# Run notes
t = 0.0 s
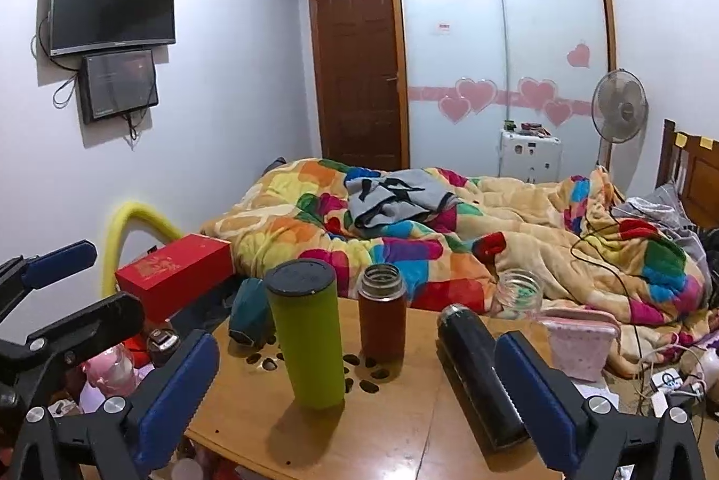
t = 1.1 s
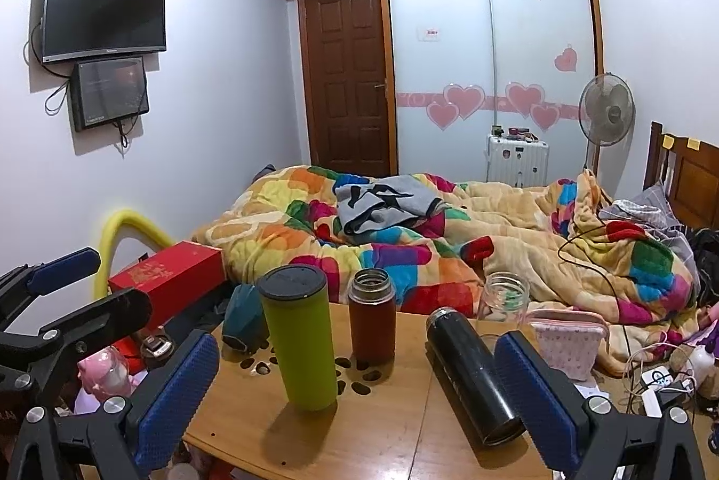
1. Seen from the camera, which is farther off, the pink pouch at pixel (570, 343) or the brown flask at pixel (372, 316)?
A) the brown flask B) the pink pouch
B) the pink pouch
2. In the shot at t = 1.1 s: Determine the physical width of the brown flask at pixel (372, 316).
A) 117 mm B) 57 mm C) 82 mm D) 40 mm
B) 57 mm
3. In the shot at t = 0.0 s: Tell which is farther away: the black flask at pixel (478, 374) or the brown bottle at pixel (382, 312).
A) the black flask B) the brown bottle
B) the brown bottle
